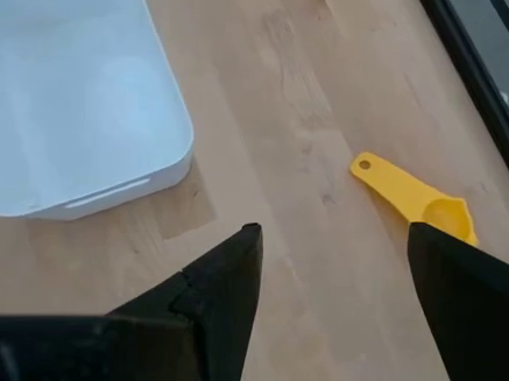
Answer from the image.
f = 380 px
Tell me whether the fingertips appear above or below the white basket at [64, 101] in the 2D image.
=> Below
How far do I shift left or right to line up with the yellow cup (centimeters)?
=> Right by 9.3 cm
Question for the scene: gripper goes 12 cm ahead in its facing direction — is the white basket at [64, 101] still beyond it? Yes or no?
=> Yes
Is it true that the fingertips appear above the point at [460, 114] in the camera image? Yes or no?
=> No
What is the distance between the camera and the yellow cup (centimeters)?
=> Approx. 34.2 cm
